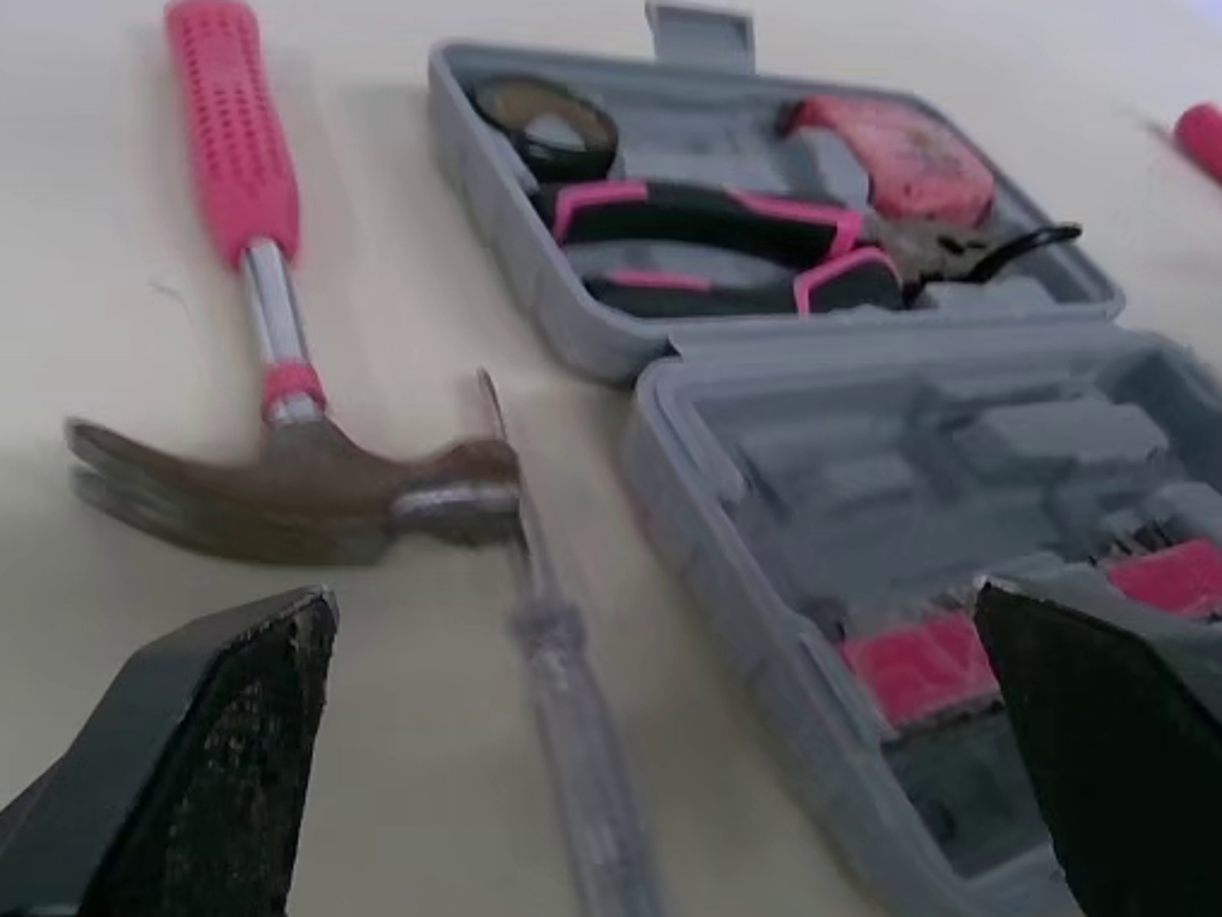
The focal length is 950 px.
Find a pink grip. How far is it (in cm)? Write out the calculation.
Pixel: (244, 174)
Edges: (188, 136), (278, 118)
Size in the image = sqrt((278 - 188)^2 + (136 - 118)^2) = 92 px
Actual size: about 2.0 cm
Distance from the camera = focal length * actual size / size in the image = 950 * 2.0 / 92 = 20.7 cm
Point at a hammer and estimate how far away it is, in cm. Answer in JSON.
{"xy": [318, 499], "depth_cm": 16.1}
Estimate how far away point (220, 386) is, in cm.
17.3
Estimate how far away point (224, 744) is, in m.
0.072
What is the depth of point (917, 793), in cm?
15.6
